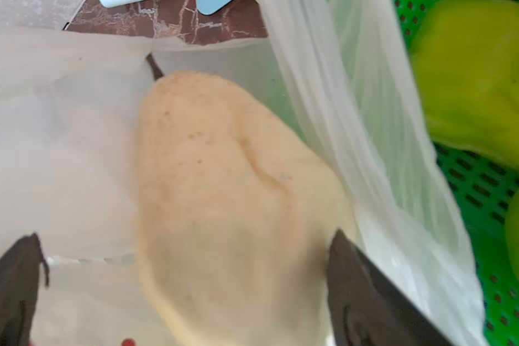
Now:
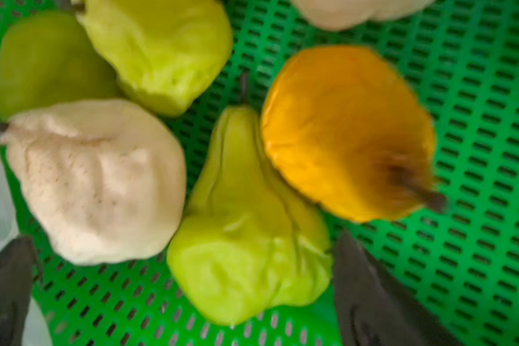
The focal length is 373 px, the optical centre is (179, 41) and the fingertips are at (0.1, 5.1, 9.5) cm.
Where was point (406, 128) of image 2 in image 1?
out of view
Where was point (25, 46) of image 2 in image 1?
[491, 31]
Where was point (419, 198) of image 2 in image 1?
out of view
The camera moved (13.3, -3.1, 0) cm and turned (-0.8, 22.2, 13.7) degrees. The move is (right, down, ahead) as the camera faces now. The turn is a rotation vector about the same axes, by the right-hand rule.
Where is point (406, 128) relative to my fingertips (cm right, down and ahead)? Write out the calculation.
Match in image 1: out of view, so can't triangulate
Estimated depth ~ 13.9 cm
Right of the camera ~ 8.5 cm
Down from the camera ~ 3.0 cm
Offset = (right, down, depth) - fingertips = (8.5, 3.0, 13.9) - (0.1, 5.1, 9.5) = (8.4, -2.1, 4.4) cm
Between the fingers? no
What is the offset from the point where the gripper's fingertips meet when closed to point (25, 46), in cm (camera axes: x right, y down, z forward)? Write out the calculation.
Match in image 1: (491, 31)
Lens distortion: small
Corrected for the turn = (491, 31) rotated by (0.8, -22.2, -13.7) degrees = (290, -16)
Parallax in x = 290 - 25 = 265 px
Pixels from centre = 290 - 179 = 111 px
Depth = (focal length * move right - pixels from centre * move ahead) / parallax = (373 * 13.3 - 111 * 0) / 265 = (4960.9 - 0) / 265 = 4960.9 / 265 = 18.7 cm
Right of the camera = (x - centre x) * depth / focal length = (25 - 179) * 18.7 / 373 = -7.7 cm
Down from the camera = (y - centre y) * depth / focal length = (46 - 41) * 18.7 / 373 = 0.3 cm
Offset = (right, down, depth) - fingertips = (-7.7, 0.3, 18.7) - (0.1, 5.1, 9.5) = (-7.8, -4.8, 9.2) cm
Between the fingers? no
